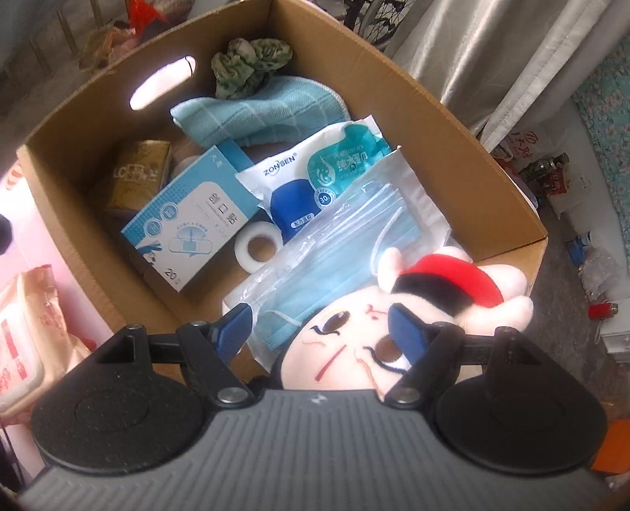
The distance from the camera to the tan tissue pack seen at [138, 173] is 22.9 cm.
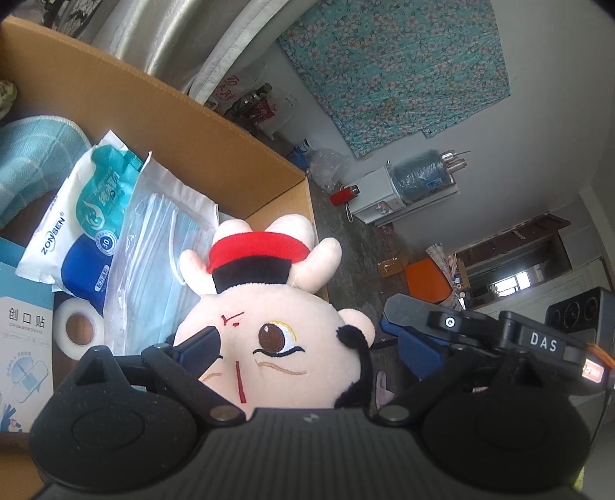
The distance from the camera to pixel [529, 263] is 306.1 cm.
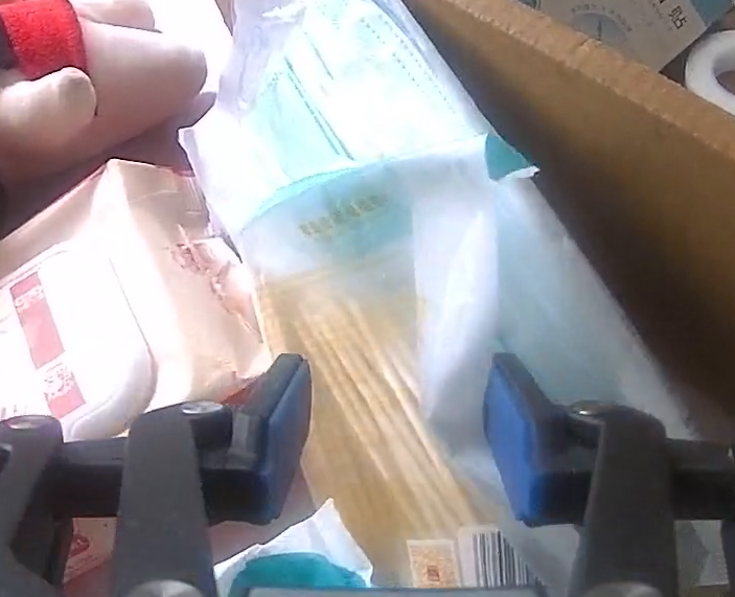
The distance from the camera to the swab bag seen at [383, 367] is 19.8 cm.
